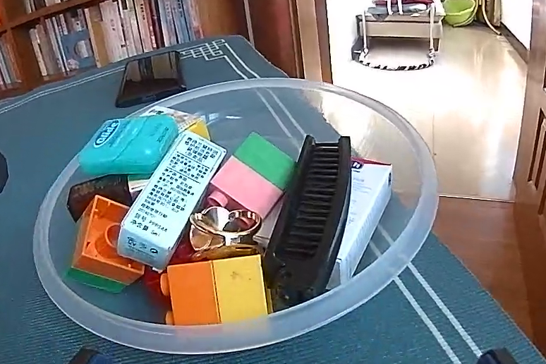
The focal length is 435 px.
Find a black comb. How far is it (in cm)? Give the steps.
Position in the image: (307, 212)
Edges: (279, 215), (344, 232)
Apparent span = √((344 - 279)² + (232 - 215)²) = 67 px
Physical span ≈ 2.9 cm
Depth = focal length · physical span / apparent span = 435 · 2.9 / 67 = 18.8 cm
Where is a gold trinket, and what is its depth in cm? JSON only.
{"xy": [224, 228], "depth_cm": 18.5}
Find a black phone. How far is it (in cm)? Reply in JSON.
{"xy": [151, 78], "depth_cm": 46.1}
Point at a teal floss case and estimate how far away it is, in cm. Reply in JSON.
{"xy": [127, 145], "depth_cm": 21.0}
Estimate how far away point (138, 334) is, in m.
0.153
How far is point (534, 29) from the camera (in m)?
1.057
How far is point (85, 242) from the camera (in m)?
0.177
